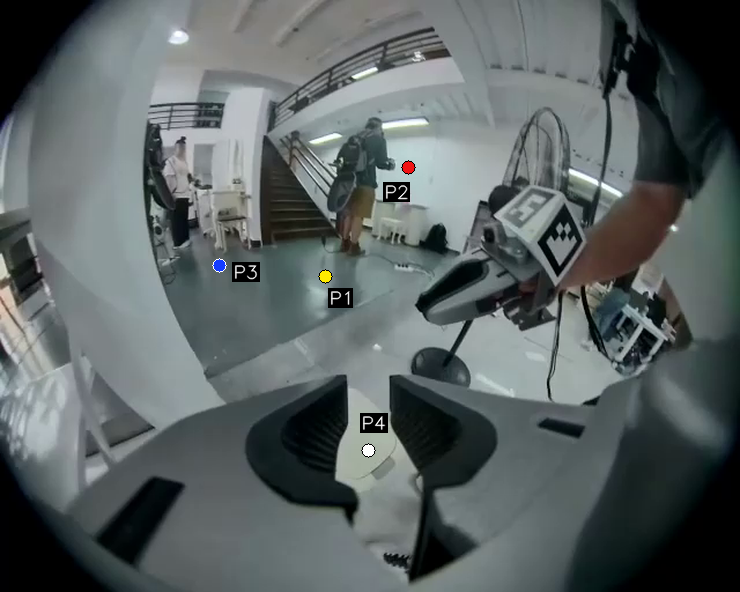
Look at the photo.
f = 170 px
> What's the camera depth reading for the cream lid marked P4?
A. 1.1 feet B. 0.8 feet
A
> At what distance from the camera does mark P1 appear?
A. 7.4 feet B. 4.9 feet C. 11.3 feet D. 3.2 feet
B
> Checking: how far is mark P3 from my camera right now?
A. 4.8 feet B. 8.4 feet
A
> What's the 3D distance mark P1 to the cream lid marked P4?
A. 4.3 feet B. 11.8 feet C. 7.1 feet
A
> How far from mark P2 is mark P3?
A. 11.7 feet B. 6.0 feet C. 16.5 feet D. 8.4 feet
A
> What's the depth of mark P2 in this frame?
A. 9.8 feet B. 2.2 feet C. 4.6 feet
A
